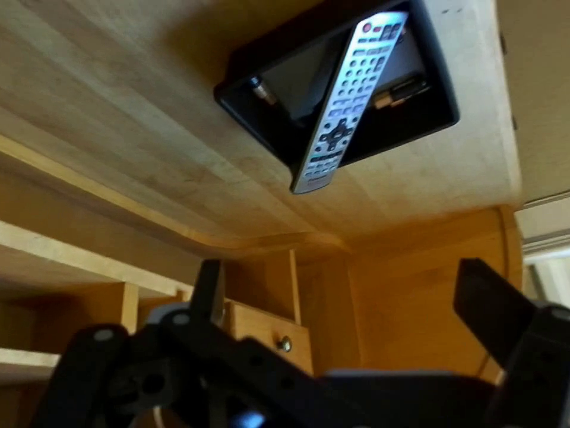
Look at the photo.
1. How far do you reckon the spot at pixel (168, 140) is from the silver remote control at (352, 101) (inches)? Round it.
8 inches
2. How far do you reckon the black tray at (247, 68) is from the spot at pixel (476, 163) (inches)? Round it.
15 inches
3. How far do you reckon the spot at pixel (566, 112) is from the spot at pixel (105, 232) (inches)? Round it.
31 inches
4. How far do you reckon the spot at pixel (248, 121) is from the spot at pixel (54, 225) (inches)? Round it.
11 inches
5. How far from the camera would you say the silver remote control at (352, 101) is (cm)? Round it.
38 centimeters
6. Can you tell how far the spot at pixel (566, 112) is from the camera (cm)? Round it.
80 centimeters
